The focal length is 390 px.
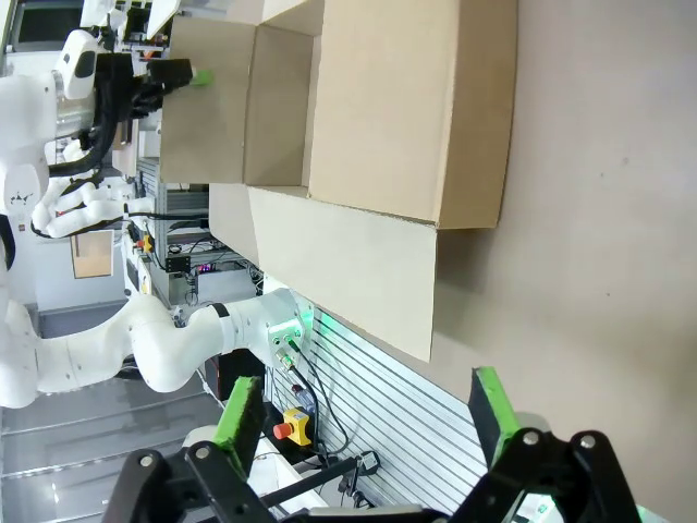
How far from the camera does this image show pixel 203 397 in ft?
12.511

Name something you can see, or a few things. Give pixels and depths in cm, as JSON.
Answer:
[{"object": "box", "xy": [403, 108], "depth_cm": 29.2}]

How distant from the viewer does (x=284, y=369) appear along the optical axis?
0.913m

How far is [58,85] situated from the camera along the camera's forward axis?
31.2 cm

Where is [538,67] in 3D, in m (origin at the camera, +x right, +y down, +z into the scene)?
(0.177, -0.190, 0.304)

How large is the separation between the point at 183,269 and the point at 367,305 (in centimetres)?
201.2

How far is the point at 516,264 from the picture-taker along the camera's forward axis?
0.358 meters

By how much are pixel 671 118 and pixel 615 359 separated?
211mm

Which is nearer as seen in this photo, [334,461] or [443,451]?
[443,451]

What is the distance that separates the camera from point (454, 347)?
1.404 feet

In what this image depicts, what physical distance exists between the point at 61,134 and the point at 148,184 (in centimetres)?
198.3

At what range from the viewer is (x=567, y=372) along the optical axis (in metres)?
0.325

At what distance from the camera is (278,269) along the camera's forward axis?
1.816 feet

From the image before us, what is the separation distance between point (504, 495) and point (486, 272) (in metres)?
0.331

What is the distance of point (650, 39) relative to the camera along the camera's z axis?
215 millimetres

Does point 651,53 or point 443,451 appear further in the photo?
point 443,451

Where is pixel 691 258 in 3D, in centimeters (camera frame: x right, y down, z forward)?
(27.0, -1.0, 22.7)

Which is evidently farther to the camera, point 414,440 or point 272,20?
point 414,440
